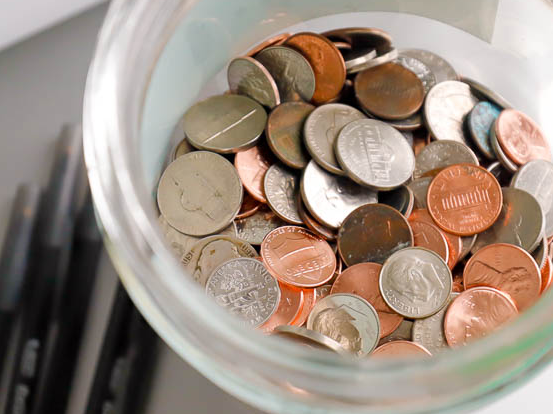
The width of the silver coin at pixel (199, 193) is 21mm.
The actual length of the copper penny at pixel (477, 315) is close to 19mm.
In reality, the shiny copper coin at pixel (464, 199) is 19mm wide.
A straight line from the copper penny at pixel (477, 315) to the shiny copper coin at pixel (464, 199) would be 33mm long.
